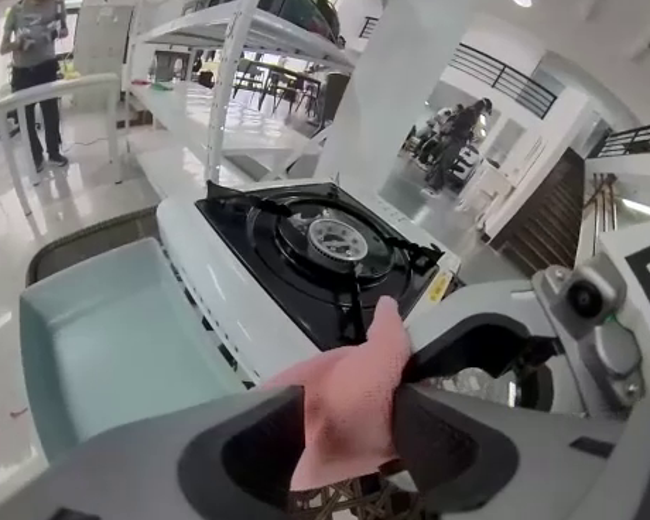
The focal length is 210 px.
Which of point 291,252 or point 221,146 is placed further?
point 221,146

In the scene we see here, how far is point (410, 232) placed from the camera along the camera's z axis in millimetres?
309

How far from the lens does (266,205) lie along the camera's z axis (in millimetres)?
204

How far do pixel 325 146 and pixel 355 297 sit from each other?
2.744ft

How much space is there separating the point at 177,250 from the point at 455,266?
342 mm

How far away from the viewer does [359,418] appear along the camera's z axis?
76 mm

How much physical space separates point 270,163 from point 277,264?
1.47 metres

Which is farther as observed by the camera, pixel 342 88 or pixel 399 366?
pixel 342 88

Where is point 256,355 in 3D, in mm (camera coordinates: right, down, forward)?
(-44, 59, 124)

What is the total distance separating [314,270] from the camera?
0.592 ft

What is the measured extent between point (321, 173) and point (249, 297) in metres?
0.84

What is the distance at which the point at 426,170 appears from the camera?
336.5 centimetres

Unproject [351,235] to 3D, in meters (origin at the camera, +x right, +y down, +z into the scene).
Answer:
(0.030, -0.029, 0.247)

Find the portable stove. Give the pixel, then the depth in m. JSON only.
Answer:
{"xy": [318, 246], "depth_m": 0.206}

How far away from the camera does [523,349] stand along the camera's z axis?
7.5cm

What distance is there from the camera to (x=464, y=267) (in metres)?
1.53

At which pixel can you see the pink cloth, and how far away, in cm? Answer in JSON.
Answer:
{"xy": [355, 394], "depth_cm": 7.9}

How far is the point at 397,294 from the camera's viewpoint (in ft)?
0.64

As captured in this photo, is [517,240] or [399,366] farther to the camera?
[517,240]

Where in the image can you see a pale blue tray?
(106,352)
